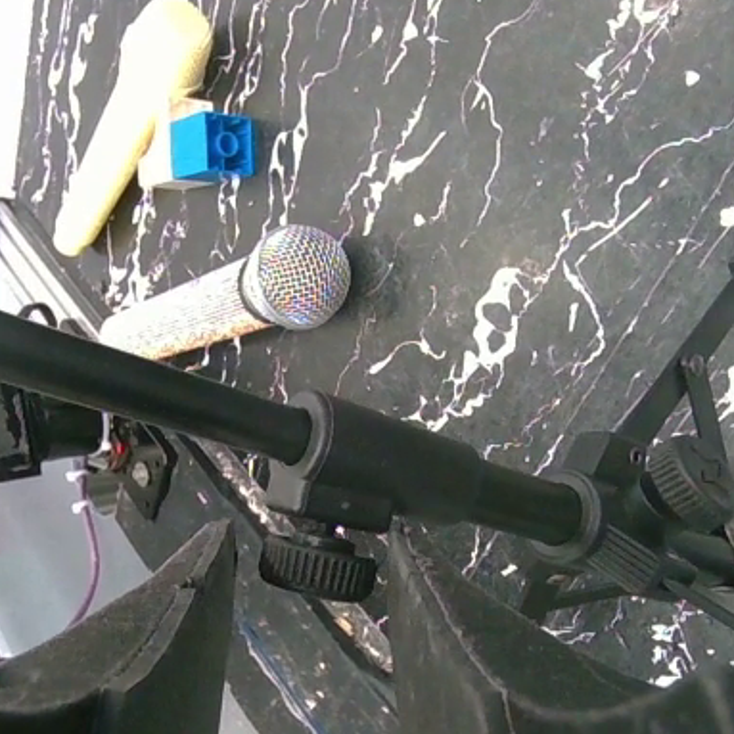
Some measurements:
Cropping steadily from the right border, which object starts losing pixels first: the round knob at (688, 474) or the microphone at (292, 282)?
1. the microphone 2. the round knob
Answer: 2. the round knob
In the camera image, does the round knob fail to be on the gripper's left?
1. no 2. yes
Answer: 2. yes
